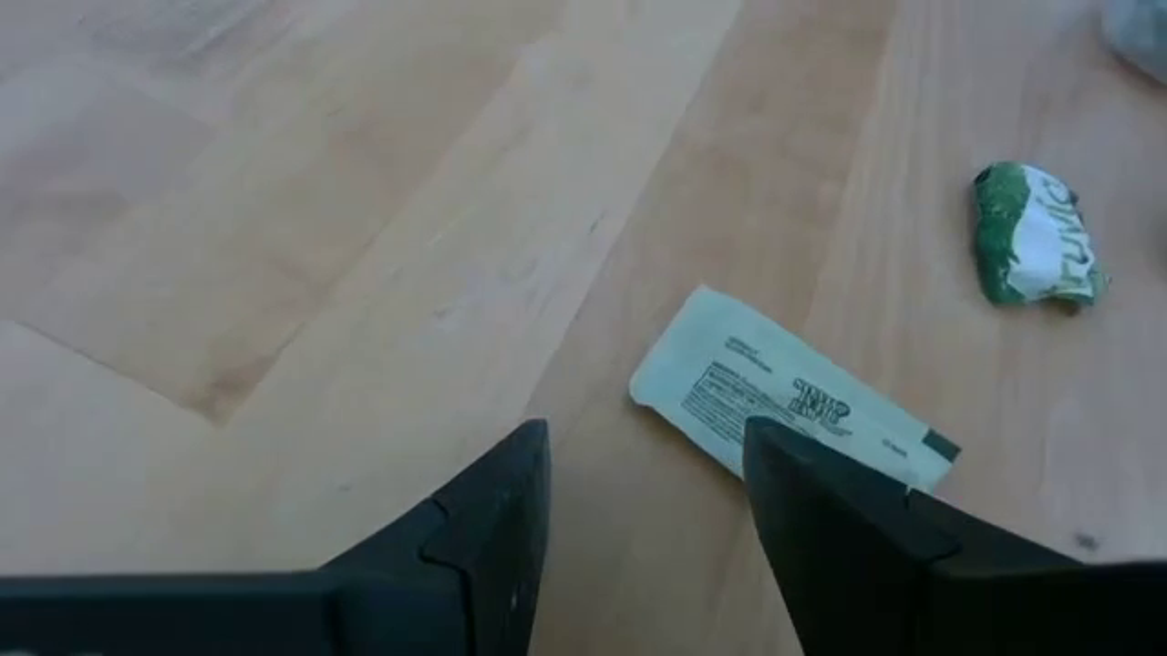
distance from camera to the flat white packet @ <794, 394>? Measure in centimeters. 12.0 centimeters.
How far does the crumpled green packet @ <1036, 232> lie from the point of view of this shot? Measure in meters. 0.147 meters.
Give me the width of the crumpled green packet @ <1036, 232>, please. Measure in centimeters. 3.0 centimeters.
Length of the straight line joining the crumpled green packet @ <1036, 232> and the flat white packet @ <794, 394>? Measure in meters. 0.085 meters.
